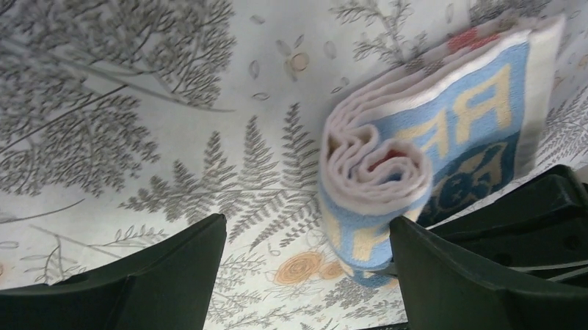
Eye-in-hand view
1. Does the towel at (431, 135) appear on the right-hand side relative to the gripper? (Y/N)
Y
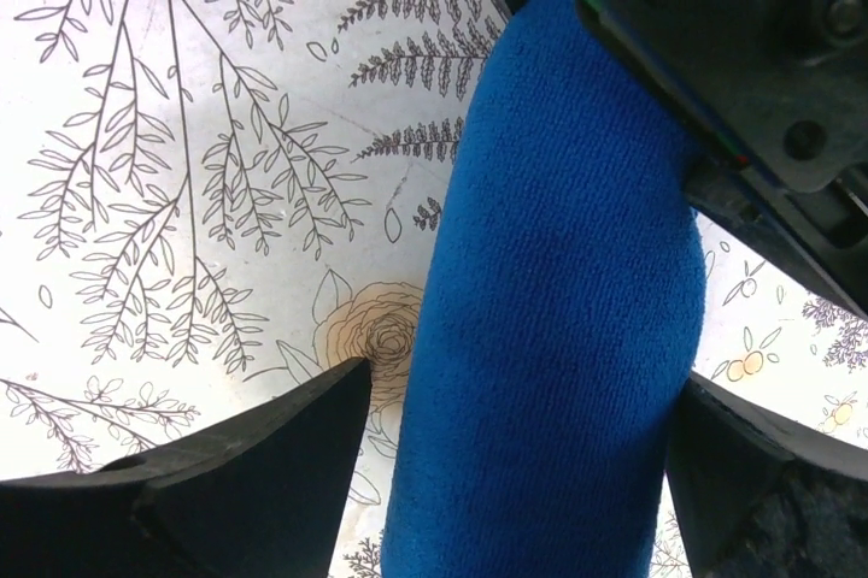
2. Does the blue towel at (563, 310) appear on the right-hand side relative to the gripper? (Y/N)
Y
